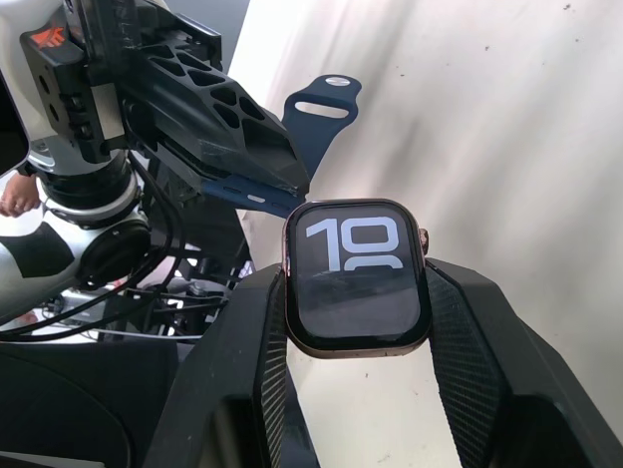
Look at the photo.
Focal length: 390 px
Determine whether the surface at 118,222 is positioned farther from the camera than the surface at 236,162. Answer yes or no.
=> yes
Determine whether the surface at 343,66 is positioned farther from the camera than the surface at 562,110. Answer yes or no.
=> yes
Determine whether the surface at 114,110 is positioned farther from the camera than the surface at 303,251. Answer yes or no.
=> yes
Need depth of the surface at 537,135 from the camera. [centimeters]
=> about 13.2 centimetres
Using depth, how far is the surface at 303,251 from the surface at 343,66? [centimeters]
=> about 22.0 centimetres
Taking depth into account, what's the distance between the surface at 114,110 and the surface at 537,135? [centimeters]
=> about 14.4 centimetres
